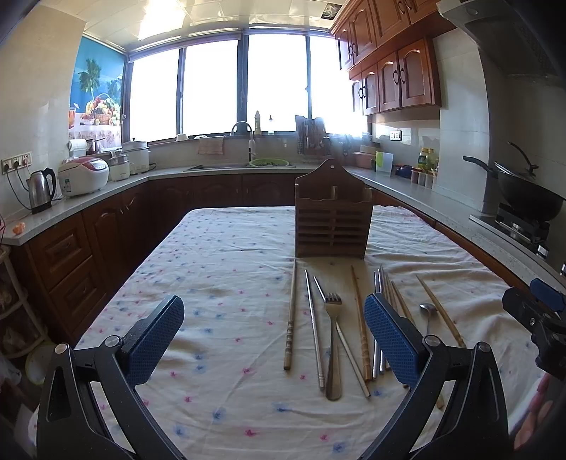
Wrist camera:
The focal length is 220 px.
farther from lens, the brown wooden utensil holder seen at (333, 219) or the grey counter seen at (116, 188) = The grey counter
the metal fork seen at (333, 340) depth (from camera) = 227 mm
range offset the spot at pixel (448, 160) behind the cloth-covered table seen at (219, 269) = 384 mm
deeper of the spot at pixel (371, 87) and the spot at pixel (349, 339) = The spot at pixel (371, 87)
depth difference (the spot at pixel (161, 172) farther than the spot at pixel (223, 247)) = 1102 mm
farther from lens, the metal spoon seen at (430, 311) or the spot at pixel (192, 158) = The spot at pixel (192, 158)
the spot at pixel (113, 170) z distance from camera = 1254 mm
